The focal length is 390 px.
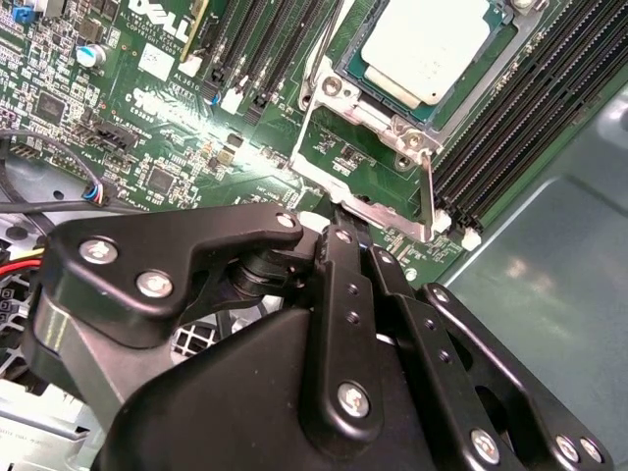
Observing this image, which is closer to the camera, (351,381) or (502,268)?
(351,381)

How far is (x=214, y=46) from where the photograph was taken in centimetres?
16.3

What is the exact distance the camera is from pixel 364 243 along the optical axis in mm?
138

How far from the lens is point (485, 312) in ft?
0.62

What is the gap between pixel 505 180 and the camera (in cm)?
19.7

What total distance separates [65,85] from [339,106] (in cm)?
12.6

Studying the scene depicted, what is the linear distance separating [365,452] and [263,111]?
15.5cm

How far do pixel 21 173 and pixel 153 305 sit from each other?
204 millimetres

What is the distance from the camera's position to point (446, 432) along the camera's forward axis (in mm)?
68

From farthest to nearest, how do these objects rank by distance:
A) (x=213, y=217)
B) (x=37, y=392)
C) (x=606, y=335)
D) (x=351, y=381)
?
1. (x=37, y=392)
2. (x=606, y=335)
3. (x=213, y=217)
4. (x=351, y=381)

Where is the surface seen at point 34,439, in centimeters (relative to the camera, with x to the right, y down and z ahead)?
(-12.7, 9.4, 17.6)

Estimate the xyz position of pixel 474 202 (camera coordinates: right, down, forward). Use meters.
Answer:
(0.084, -0.016, 0.202)

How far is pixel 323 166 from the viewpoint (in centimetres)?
19.5

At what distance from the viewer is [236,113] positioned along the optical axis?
18.2cm

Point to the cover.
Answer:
(335,186)

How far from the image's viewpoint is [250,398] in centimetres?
6.3

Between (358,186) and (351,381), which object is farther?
(358,186)

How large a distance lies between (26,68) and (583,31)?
0.24 m
